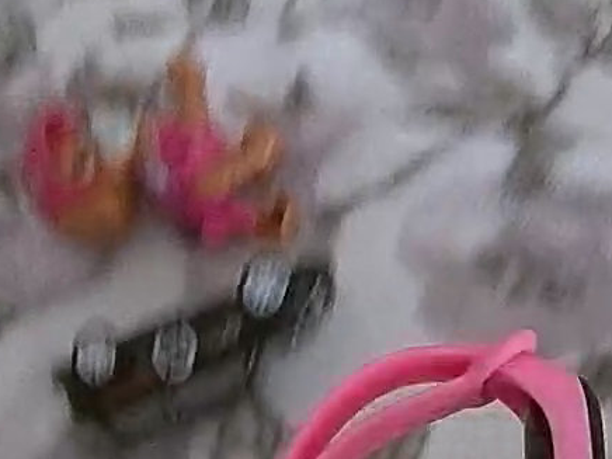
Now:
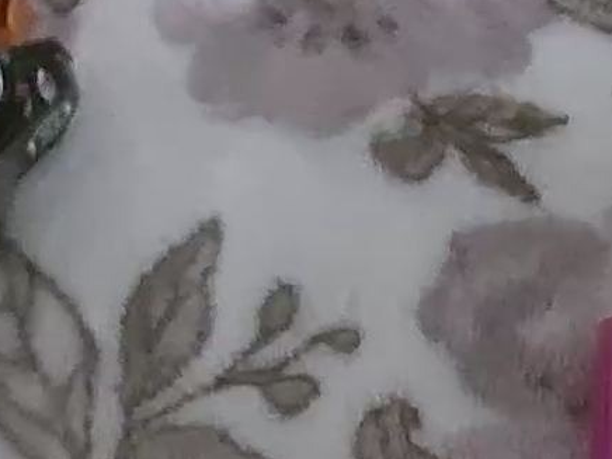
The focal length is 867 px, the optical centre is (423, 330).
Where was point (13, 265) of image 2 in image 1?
[264, 419]
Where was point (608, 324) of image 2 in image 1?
out of view
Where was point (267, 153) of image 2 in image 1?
hidden
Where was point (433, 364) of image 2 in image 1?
out of view
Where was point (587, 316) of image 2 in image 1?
out of view
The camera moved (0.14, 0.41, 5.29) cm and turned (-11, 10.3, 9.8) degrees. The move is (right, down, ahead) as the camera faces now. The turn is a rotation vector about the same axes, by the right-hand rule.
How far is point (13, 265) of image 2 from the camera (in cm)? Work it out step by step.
Same point in image 1: (264, 419)
Lens distortion: too large to triangulate
Depth ≈ 15.0 cm
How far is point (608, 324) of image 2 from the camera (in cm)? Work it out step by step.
Same point in image 1: out of view, so can't triangulate
Depth ≈ 13.9 cm
